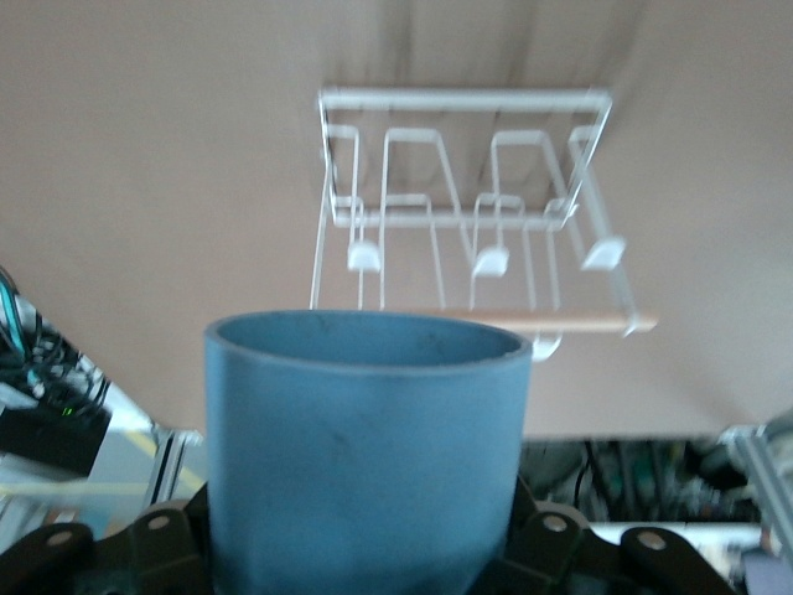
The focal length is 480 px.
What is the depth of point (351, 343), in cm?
15.0
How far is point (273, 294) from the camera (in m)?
0.583
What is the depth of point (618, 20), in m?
0.334
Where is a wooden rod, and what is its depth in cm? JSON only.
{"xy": [579, 322], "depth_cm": 32.5}
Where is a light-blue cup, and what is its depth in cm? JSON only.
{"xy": [364, 430], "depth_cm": 8.1}
